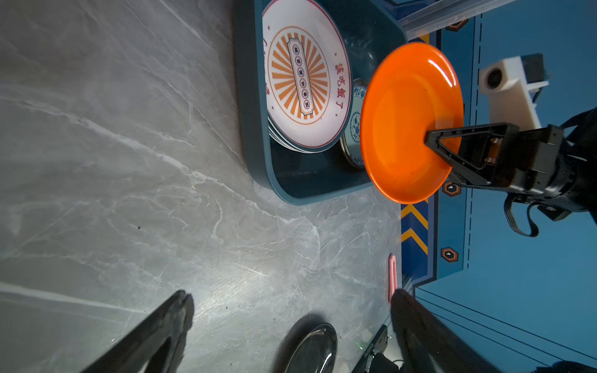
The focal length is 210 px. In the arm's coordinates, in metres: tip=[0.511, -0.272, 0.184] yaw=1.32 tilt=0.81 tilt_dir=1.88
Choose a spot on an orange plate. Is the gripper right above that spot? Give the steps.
Orange plate: pixel (413, 96)
Spot straight below the gripper: (180, 226)
Error right in the picture: about 0.198 m
Error up in the picture: about 0.130 m
Picture right, in the arm's axes = (cos(yaw), sin(yaw)) = (cos(1.32), sin(1.32)) = (0.248, 0.969)
Picture up, in the arm's axes = (-sin(yaw), cos(yaw)) = (-0.969, 0.248)
Move = error right * picture right + error up * picture up = 0.198 * (0.248, 0.969) + 0.130 * (-0.969, 0.248) = (-0.077, 0.224) m
Target = tip + move = (0.511, -0.272) + (-0.077, 0.224) = (0.434, -0.048) m
Length of the move = sqrt((-0.077)^2 + 0.224^2) = 0.237 m
Lined up (within 0.02 m)? 0.237 >= 0.02, so no
